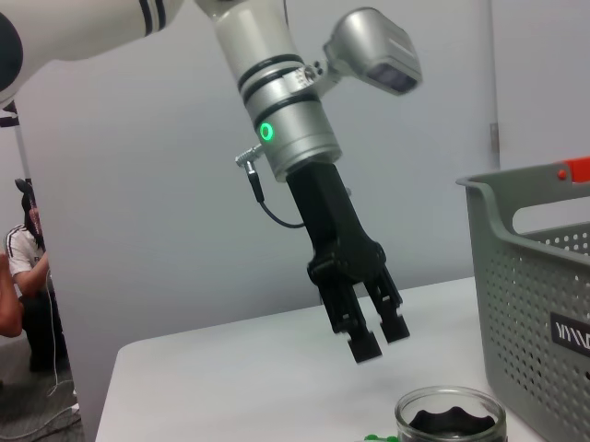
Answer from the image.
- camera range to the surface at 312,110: 45.8 centimetres
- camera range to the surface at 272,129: 45.5 centimetres
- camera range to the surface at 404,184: 88.2 centimetres
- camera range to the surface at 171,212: 87.0 centimetres
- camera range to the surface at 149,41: 81.7 centimetres
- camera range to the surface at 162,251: 88.1 centimetres
